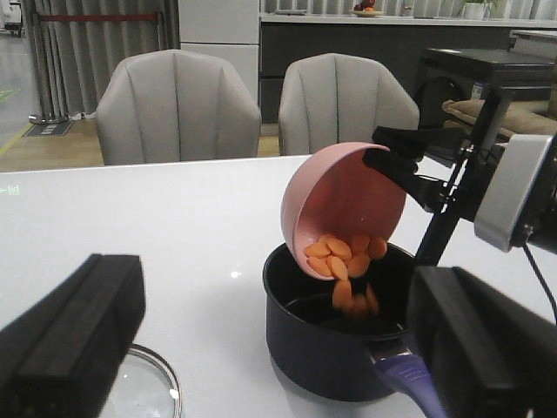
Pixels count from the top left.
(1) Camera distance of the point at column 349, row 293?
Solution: 391 millimeters
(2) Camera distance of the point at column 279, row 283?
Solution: 472 millimeters
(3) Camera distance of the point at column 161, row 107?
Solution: 1321 millimeters
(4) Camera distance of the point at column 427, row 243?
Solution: 349 millimeters
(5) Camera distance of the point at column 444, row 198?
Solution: 338 millimeters
